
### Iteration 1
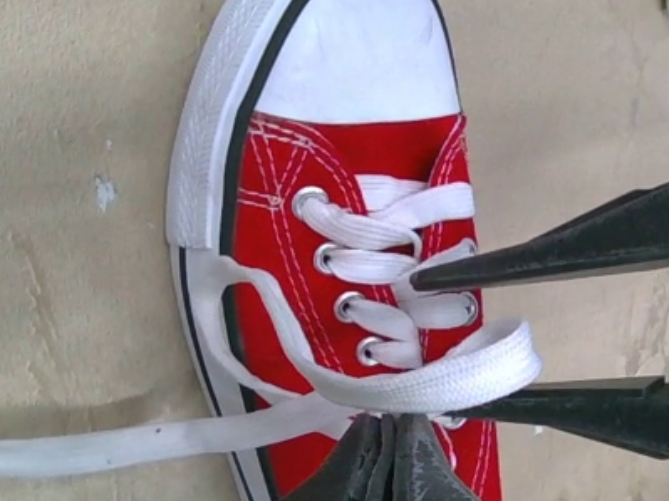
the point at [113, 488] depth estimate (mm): 202
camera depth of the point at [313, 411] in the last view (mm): 182
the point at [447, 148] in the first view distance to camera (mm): 206

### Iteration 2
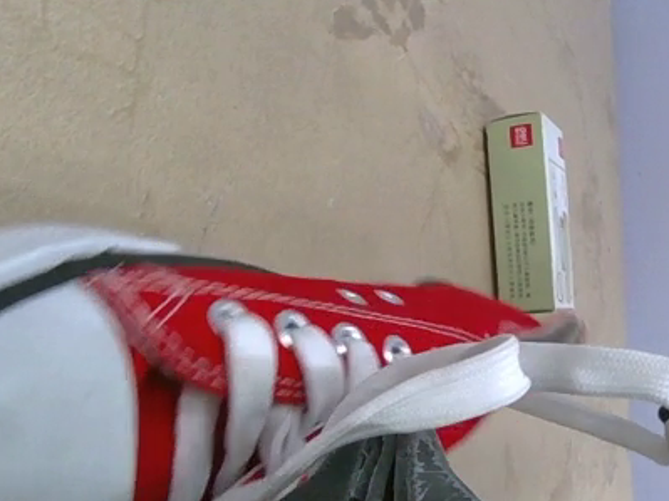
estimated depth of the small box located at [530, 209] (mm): 391
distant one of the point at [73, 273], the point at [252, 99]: point at [252, 99]
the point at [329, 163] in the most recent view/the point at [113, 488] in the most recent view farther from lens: point at [329, 163] in the most recent view

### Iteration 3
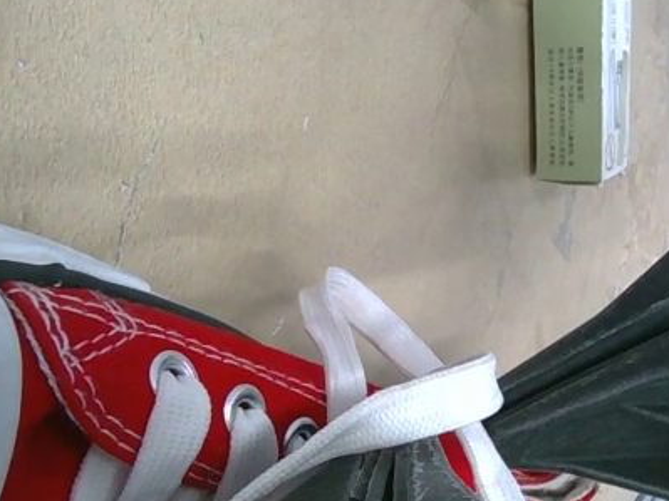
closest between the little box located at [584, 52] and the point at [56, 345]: point at [56, 345]
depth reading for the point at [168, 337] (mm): 121

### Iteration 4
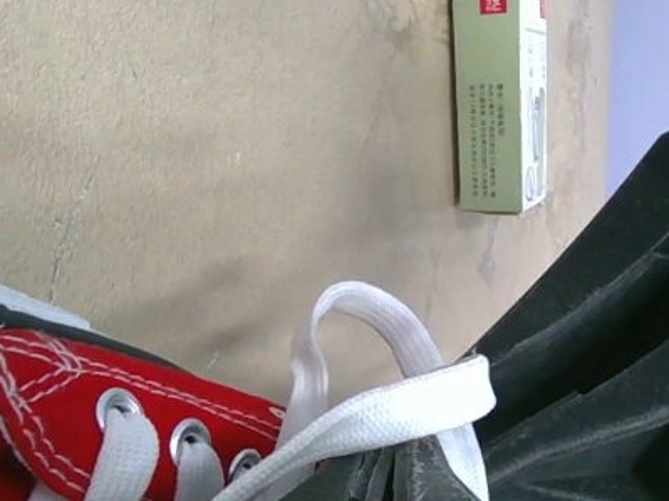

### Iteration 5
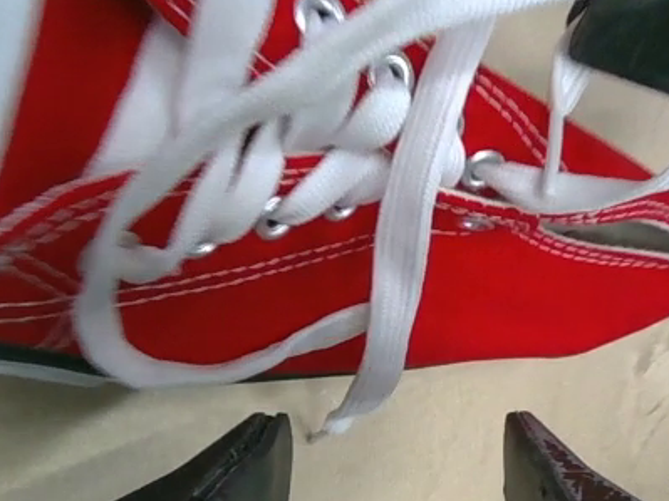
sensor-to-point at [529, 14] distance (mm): 221
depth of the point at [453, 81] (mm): 124
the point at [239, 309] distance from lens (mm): 142
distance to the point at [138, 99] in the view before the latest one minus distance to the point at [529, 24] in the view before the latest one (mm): -151
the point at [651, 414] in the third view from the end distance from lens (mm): 160
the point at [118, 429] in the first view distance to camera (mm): 200
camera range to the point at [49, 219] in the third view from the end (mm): 152
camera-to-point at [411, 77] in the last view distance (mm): 132
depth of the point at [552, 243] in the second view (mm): 386
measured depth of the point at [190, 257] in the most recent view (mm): 128
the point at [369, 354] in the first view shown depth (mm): 211
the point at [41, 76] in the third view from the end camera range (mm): 149
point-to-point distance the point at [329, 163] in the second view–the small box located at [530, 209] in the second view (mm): 164
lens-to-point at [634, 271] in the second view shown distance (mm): 759
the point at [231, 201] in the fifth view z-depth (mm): 124
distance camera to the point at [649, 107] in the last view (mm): 272
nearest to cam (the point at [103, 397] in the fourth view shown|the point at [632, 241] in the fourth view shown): point at [103, 397] in the fourth view shown
